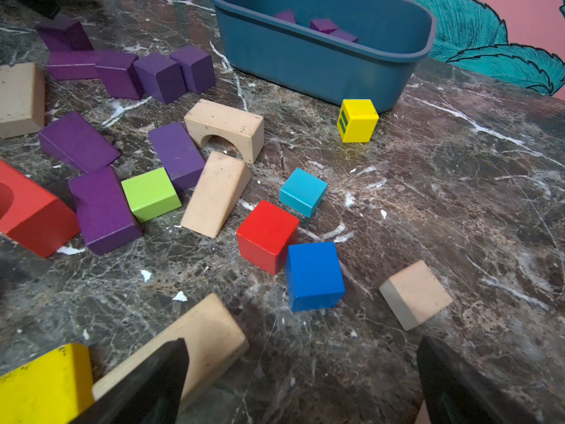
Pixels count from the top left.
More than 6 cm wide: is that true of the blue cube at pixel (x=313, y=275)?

No

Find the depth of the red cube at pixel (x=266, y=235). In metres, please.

It's about 0.145 m away.

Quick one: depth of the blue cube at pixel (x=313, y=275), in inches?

The depth is 5.3 in.

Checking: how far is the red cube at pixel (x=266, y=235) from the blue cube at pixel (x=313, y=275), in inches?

Around 1.4 in, point to point.

